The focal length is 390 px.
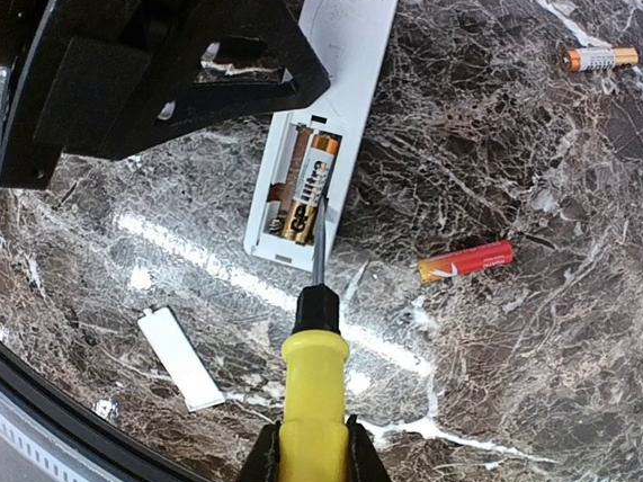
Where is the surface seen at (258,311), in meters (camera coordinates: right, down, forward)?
(-0.031, 0.034, 0.184)

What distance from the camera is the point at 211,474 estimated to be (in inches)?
8.49

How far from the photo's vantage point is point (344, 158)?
145 millimetres

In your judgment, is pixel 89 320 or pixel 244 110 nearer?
pixel 244 110

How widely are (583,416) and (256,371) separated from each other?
19.6 cm

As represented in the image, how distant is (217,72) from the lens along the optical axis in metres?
0.161

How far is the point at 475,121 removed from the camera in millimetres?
154

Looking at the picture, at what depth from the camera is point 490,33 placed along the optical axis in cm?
14.4

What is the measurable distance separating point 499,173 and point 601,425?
0.573 ft

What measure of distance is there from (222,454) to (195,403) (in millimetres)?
42

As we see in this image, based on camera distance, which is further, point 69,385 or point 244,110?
point 69,385

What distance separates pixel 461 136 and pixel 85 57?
0.480 ft

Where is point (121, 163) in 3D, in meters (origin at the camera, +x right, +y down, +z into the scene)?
(-0.102, -0.040, 0.176)

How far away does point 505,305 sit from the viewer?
17.0 cm

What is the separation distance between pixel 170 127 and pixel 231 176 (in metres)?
0.073

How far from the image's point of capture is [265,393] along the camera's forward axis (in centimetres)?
19.5

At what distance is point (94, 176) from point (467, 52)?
0.194m

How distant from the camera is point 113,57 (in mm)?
52

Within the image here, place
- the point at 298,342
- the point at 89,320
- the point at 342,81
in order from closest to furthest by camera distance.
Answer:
the point at 298,342
the point at 342,81
the point at 89,320

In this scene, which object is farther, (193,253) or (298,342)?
(193,253)

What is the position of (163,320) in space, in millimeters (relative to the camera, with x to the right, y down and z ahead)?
(-84, 42, 190)

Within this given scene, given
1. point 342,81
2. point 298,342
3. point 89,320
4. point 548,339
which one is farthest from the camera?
point 89,320

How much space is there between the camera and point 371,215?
16.8 centimetres
